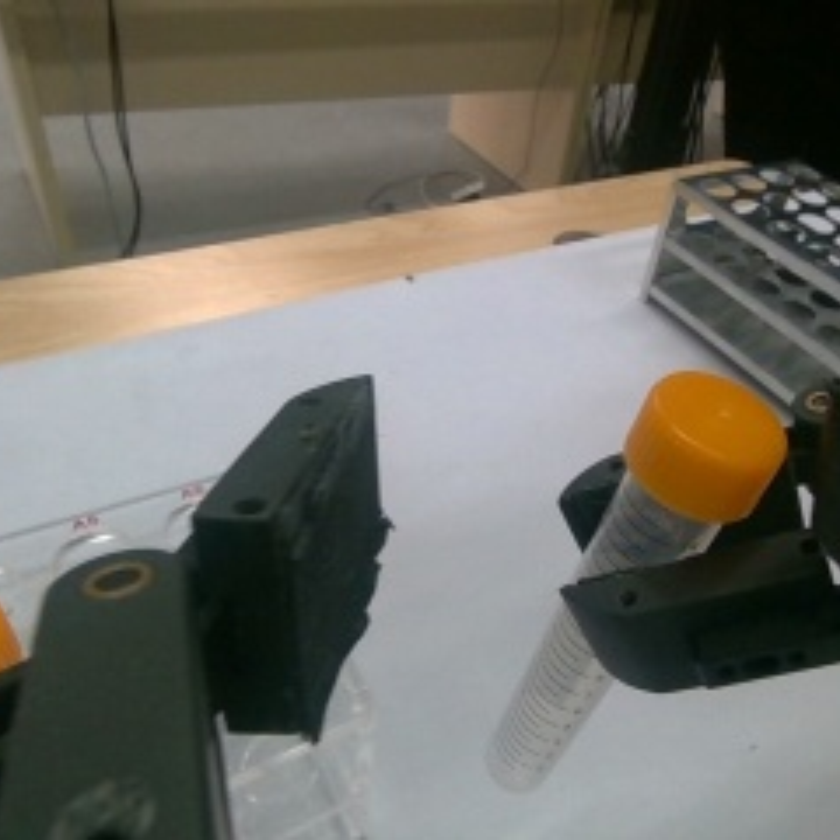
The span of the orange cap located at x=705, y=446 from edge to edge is 2.0 cm.
